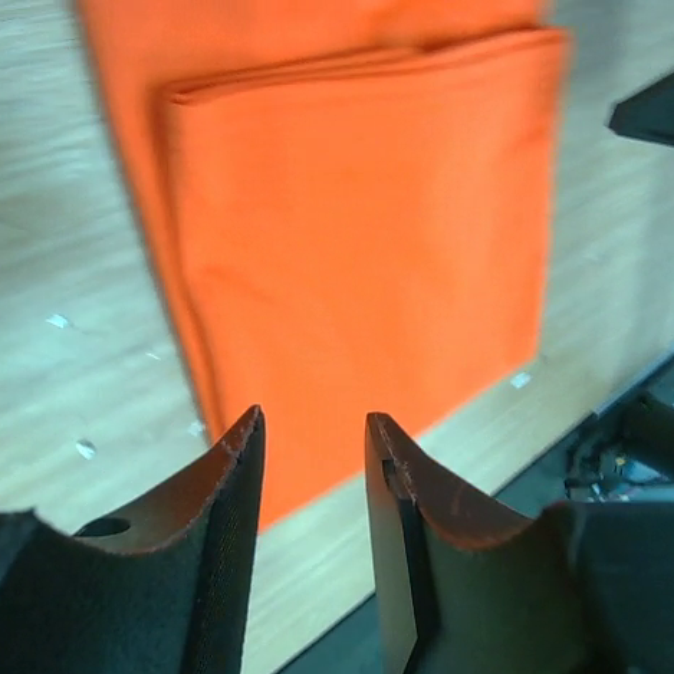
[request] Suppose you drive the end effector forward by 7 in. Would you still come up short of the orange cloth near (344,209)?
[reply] no
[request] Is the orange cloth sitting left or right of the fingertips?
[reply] right
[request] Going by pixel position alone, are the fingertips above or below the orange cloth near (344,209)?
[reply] below
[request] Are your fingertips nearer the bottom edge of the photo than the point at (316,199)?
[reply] yes
